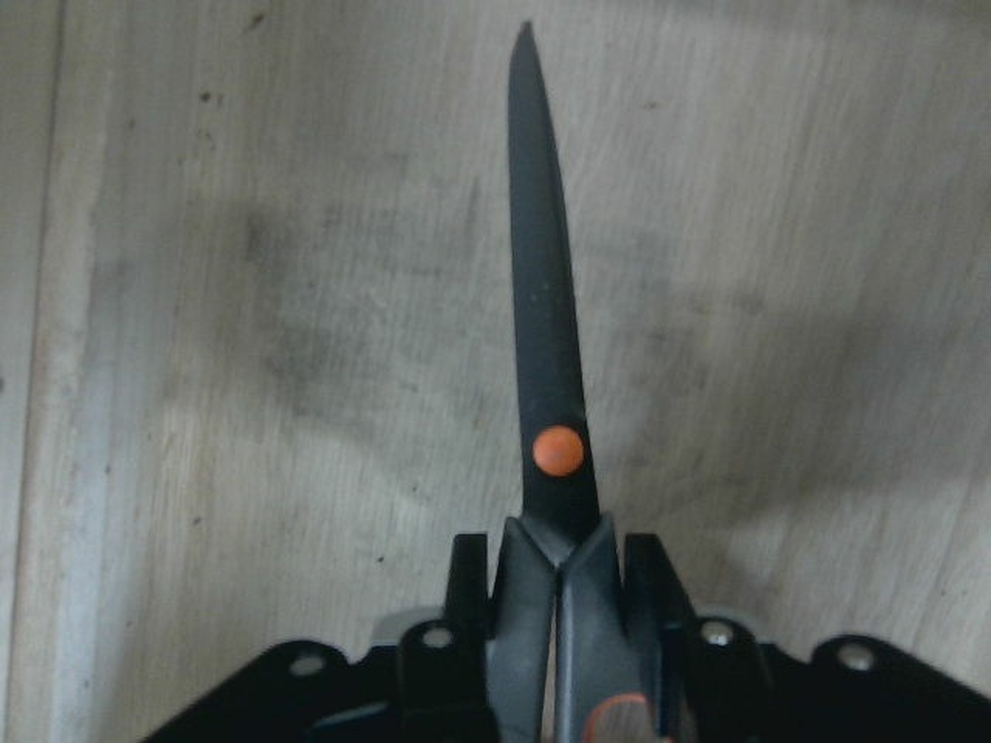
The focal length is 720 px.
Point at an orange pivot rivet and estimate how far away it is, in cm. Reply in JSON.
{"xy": [559, 449], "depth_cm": 13.9}
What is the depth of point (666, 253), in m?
0.16
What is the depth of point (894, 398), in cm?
17.0
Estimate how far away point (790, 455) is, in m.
0.17
